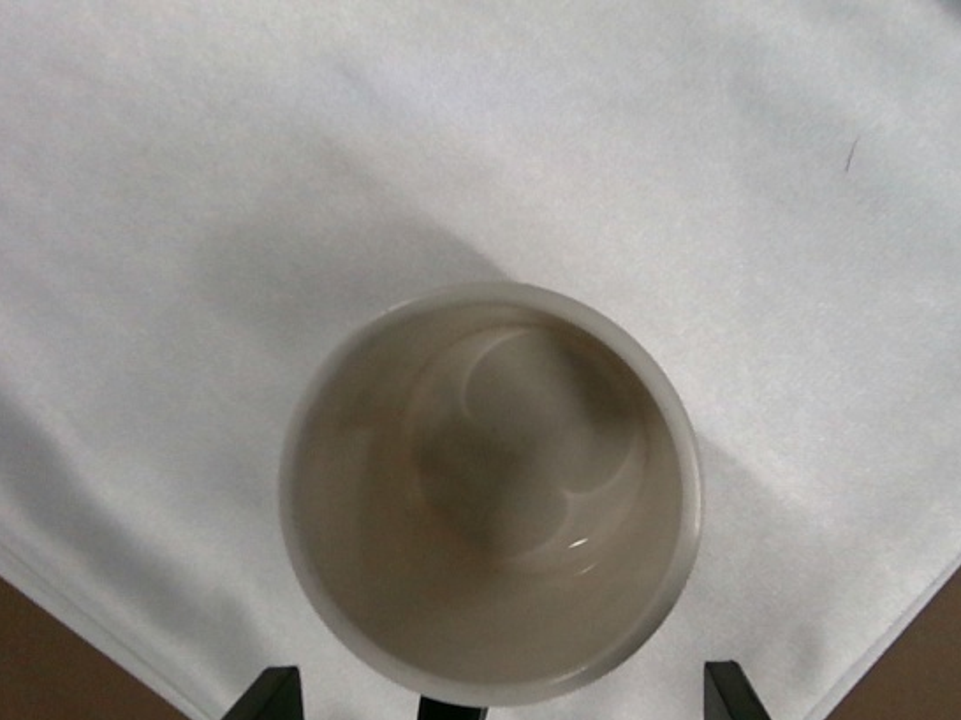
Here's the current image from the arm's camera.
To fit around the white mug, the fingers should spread 9.9 centimeters.
